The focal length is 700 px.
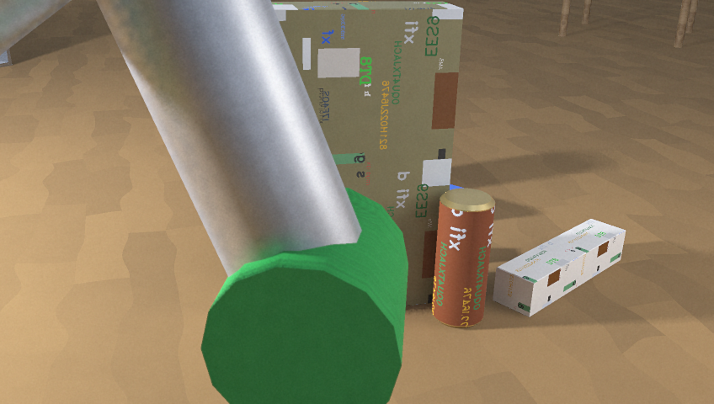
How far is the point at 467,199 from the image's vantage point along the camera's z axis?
0.67m

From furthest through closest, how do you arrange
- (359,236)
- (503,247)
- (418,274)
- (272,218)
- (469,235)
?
(503,247) > (418,274) > (469,235) > (359,236) > (272,218)

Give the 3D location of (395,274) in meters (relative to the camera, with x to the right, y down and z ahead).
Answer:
(0.020, 0.038, 0.367)

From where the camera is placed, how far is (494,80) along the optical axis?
179.1 cm

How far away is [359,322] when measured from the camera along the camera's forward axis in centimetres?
32.6

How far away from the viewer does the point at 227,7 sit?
30.3cm

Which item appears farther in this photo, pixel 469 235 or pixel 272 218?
pixel 469 235

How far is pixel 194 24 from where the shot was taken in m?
0.30

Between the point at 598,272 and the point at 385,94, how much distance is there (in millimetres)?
356

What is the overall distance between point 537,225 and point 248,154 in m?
0.70

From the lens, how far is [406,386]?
619 millimetres

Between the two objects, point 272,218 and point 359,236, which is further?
point 359,236

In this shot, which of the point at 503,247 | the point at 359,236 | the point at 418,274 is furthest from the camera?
the point at 503,247

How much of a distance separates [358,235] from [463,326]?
1.222ft

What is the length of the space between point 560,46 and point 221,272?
1786mm

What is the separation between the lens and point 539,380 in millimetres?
633

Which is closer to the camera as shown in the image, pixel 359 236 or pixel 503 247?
pixel 359 236

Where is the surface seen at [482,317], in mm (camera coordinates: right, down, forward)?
(128, 118, 719)

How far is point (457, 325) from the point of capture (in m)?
0.70

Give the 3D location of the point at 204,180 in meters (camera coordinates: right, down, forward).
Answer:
(-0.071, -0.010, 0.327)

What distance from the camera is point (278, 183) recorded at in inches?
12.80

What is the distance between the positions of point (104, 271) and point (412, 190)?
0.37 m

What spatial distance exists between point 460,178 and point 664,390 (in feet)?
1.78
